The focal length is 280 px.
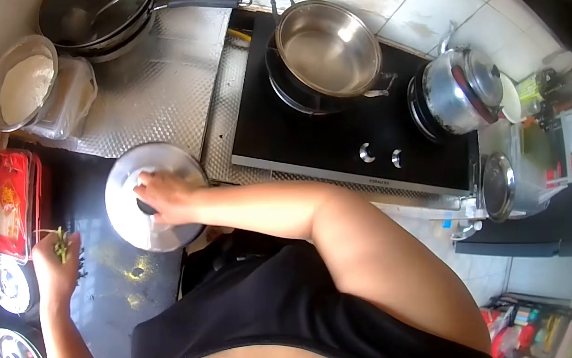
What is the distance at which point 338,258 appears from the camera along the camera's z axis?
0.898 feet

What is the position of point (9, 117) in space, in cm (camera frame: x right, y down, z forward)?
(-49.8, -9.3, 32.2)

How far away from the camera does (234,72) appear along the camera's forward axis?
2.413 ft

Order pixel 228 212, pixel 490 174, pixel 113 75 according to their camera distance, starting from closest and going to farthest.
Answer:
pixel 228 212 < pixel 113 75 < pixel 490 174

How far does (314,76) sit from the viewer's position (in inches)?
24.05

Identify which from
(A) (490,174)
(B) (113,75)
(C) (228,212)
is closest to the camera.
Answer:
(C) (228,212)

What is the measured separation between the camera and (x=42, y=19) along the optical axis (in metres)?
0.36

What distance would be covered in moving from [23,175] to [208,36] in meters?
0.52

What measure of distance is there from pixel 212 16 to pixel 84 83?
0.35 m

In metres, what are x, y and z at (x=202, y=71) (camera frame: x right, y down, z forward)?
(-0.184, -0.240, 0.582)

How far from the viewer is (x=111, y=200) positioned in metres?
0.47

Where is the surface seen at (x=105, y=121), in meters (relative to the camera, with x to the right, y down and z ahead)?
(-0.391, -0.119, 0.519)

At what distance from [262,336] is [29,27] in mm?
774

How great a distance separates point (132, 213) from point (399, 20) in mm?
813

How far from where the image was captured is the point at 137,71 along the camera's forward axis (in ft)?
1.79

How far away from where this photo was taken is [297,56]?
596 millimetres

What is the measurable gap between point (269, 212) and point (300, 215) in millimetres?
43

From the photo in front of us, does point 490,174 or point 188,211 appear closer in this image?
point 188,211

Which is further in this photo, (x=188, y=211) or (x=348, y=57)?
(x=348, y=57)

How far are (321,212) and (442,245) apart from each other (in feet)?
5.47

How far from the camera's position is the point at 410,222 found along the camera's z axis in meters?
1.55

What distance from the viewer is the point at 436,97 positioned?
0.64m
